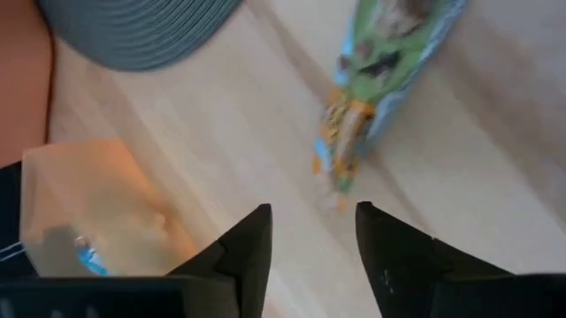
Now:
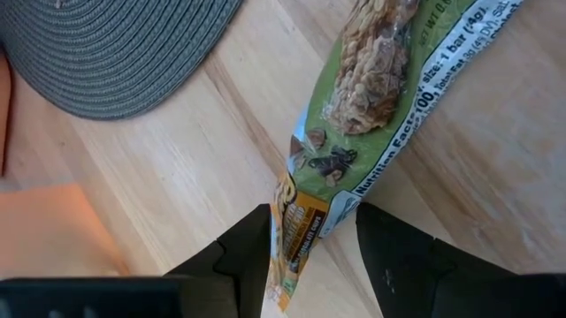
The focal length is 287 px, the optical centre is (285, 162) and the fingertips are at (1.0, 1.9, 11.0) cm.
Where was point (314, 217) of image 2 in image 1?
[365, 120]
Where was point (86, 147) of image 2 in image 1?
[129, 103]
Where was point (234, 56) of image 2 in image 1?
out of view
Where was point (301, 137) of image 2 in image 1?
[348, 54]
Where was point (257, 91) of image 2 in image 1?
[298, 16]
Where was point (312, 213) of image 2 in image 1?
[363, 116]
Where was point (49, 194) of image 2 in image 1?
[91, 148]
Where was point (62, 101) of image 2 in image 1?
[103, 58]
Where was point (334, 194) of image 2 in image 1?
[382, 96]
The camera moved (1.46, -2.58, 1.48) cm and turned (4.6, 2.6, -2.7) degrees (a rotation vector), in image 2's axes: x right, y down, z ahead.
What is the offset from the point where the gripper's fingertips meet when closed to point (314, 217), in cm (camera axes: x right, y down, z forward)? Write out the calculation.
Match in image 1: (365, 120)
Lens distortion: small
Corrected for the turn = (365, 120) rotated by (-4.6, -2.6, 2.7) degrees = (352, 147)
Shift in y = 147 - 217 = -70 px
Pixels from centre = 147 - 162 = -15 px
Depth = (focal length * move down - pixels from centre * move ahead) / shift = (287 * (-2.58) - (-15) * 1.48) / (-70) = (-740.46 - (-22.2)) / (-70) = -718.26 / (-70) = 10.3 cm
Right of the camera = (x - centre x) * depth / focal length = (314 - 285) * 10.3 / 287 = 1.0 cm
Down from the camera = (y - centre y) * depth / focal length = (217 - 162) * 10.3 / 287 = 2.0 cm
From the fingertips = (right, down, depth) - fingertips = (1.0, 2.0, 10.3) - (1.0, 1.9, 11.0) = (0.0, 0.1, -0.7) cm
Between the fingers? yes
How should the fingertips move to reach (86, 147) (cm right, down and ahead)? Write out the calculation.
Match in image 1: (129, 103)
Lens distortion: small
Corrected for the turn = (129, 103) rotated by (-4.6, -2.6, 2.7) degrees = (117, 118)
Shift in x = 117 - 86 = 31 px
Pixels from centre = 117 - 285 = -168 px
Depth = (focal length * move right - pixels from centre * move ahead) / shift = (287 * 1.46 - (-168) * 1.48) / 31 = (419.02 - (-248.64)) / 31 = 667.66 / 31 = 21.5 cm
Right of the camera ≈ -15.1 cm
Down from the camera ≈ -1.1 cm
From the fingertips = (right, down, depth) - fingertips = (-15.1, -1.1, 21.5) - (1.0, 1.9, 11.0) = (-16.1, -3.0, 10.5) cm
Between the fingers? no
